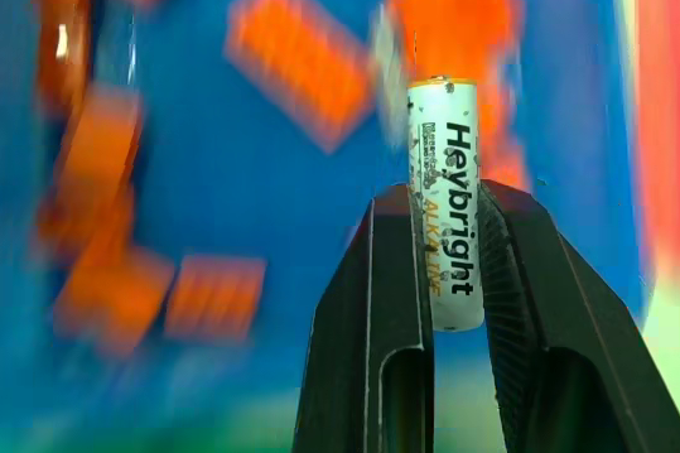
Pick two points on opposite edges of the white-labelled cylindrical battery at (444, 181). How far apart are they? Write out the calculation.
Real size ≈ 4.6 cm
Edges: (441, 77), (449, 330)
Size in pixels = sqrt((449 - 441)^2 + (330 - 77)^2) = 253 px
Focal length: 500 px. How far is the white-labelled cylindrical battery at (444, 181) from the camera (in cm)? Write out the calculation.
Depth = focal length * real size / size in pixels = 500 * 4.6 / 253 = 9.1 cm
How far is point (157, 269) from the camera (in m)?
0.178
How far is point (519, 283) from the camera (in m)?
0.066
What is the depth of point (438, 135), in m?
0.092
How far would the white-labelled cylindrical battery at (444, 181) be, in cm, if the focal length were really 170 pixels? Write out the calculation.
Depth = focal length * real size / size in pixels = 170 * 4.6 / 253 = 3.1 cm
